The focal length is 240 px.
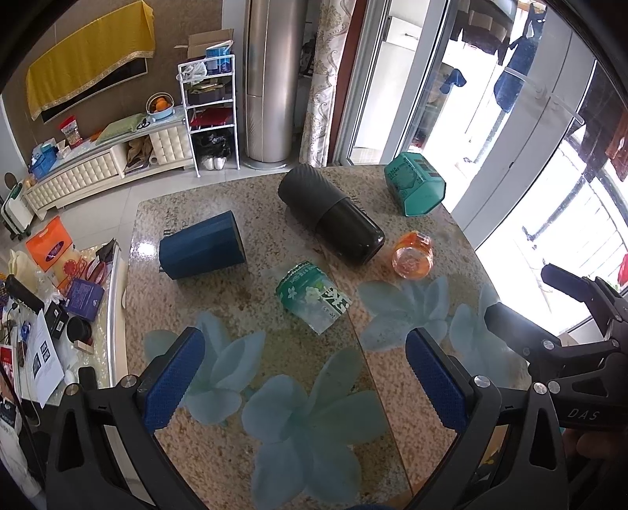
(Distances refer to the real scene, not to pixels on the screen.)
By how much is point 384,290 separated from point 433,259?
13.1cm

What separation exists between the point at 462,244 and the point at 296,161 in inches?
59.38

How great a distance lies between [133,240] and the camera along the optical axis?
1.148 ft

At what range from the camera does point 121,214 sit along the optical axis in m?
1.289

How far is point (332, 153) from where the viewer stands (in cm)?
167.5

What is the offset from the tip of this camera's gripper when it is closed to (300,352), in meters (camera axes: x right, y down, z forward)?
(-0.010, 0.083, 0.164)

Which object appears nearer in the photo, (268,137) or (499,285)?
(499,285)

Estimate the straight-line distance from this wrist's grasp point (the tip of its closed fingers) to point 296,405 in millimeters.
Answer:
190

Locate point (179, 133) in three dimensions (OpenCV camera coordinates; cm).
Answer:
(-87.9, -86.6, 130.1)

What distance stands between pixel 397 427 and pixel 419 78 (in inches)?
45.32

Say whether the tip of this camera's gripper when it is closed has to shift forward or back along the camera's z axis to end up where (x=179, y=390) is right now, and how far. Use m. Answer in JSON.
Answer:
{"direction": "back", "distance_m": 0.052}

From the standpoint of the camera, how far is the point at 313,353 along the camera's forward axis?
295 millimetres

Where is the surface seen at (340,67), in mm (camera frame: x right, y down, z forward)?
(188, -1172, 1106)

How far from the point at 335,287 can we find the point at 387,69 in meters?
1.628

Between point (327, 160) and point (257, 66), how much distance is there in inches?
34.53

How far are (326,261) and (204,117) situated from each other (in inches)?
62.14

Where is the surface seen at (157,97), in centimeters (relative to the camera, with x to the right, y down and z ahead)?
(-104.6, -112.2, 112.3)

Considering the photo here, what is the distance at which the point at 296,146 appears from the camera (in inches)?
66.77

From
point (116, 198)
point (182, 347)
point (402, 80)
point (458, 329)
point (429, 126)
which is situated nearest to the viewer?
point (182, 347)

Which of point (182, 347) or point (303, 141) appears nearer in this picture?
point (182, 347)

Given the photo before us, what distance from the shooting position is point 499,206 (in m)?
0.585

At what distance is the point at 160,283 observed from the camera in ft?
1.040

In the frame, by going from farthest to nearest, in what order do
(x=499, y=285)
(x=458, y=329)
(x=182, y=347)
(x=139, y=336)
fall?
(x=499, y=285) > (x=458, y=329) > (x=139, y=336) > (x=182, y=347)

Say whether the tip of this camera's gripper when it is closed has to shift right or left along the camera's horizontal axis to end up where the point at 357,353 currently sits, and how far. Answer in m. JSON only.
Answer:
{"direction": "right", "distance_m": 0.065}

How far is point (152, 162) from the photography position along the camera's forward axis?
1.431m

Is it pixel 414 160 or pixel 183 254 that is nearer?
pixel 183 254

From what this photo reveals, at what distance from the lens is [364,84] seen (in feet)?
3.964
